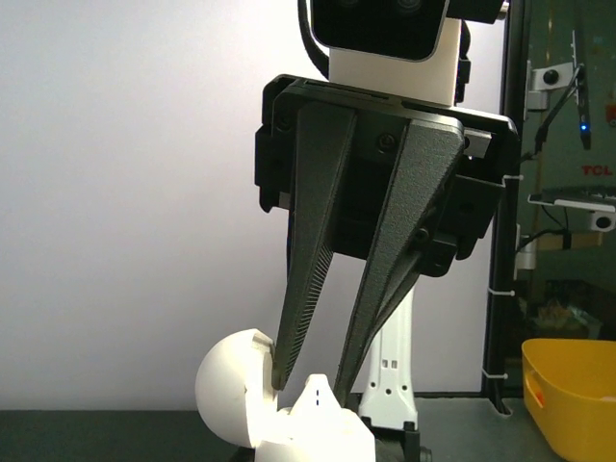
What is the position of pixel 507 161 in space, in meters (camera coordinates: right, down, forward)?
(0.083, -0.029, 0.173)

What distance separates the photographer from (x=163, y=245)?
75.9 cm

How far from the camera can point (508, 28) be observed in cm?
69.3

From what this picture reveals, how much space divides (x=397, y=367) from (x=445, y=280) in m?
0.35

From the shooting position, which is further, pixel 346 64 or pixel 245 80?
pixel 245 80

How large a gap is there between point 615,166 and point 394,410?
2811 millimetres

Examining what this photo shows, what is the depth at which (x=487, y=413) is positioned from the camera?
0.74 m

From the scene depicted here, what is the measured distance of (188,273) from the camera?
766 millimetres

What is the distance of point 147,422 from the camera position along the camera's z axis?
28.46 inches

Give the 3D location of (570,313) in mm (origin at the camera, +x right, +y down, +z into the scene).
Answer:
(1766, 554, 2771)

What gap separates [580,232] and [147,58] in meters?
0.85

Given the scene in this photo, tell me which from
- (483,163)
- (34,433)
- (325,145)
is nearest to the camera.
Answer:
(325,145)

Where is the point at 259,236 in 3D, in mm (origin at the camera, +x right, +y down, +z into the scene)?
(-87, 10, 755)

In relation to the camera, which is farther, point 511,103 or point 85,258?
point 85,258

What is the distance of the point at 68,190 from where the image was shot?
0.75 m

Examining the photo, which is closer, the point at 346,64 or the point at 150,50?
the point at 346,64

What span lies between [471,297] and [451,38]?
707 mm

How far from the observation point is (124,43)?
709mm

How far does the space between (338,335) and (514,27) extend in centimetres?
61.2

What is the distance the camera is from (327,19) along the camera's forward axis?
13.9 centimetres

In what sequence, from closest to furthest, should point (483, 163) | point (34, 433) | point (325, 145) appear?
point (325, 145) → point (483, 163) → point (34, 433)

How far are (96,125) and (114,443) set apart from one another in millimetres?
530

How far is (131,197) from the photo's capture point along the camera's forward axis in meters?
0.75
